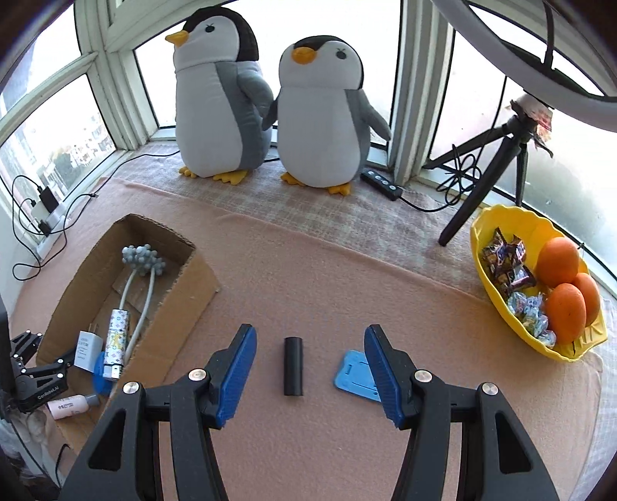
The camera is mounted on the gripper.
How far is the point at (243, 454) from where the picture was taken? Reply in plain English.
The camera is 0.155 m from the point at (243, 454).

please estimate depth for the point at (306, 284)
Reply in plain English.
That's 0.244 m.

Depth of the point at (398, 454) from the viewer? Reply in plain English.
About 0.148 m from the camera.

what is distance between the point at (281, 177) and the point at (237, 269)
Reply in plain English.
Approximately 0.165 m.

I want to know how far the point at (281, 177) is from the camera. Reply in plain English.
Somewhere near 0.340 m.

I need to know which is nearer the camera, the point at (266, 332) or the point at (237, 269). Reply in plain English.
Going with the point at (266, 332).

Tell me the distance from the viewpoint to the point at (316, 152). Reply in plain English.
0.273 m or so.

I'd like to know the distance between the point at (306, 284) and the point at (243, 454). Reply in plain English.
0.179 m or so.

